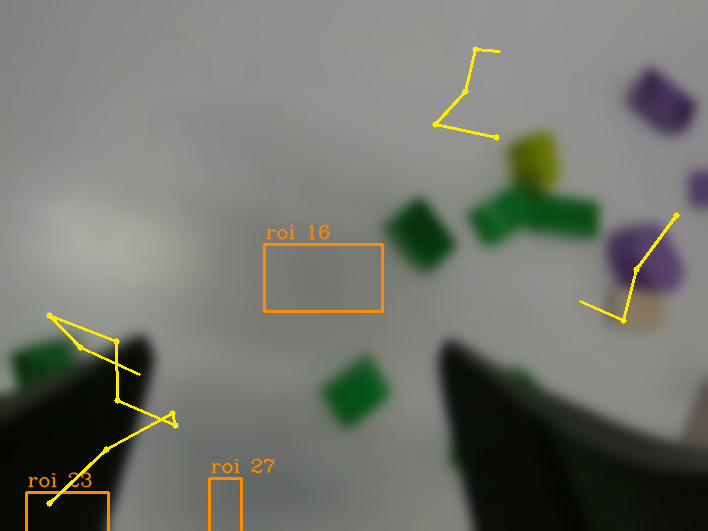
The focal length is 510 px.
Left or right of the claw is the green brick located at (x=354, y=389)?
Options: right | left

right

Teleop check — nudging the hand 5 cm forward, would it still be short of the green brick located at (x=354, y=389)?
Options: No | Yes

Yes

